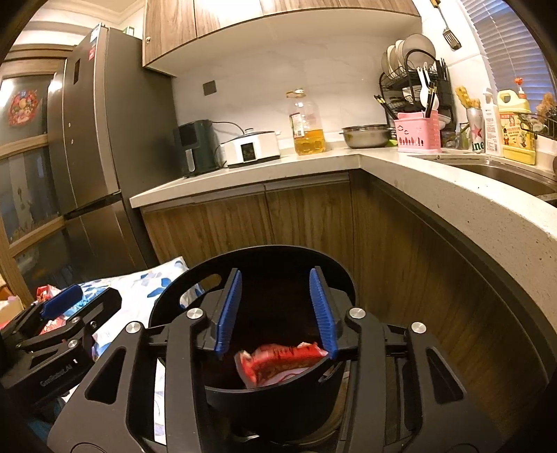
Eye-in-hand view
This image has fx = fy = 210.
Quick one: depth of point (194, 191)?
Roughly 0.755 m
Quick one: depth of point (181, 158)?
Roughly 1.016 m
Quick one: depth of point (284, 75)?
Roughly 1.036 m
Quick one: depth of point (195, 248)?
Roughly 0.860 m
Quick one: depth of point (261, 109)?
Roughly 1.126 m
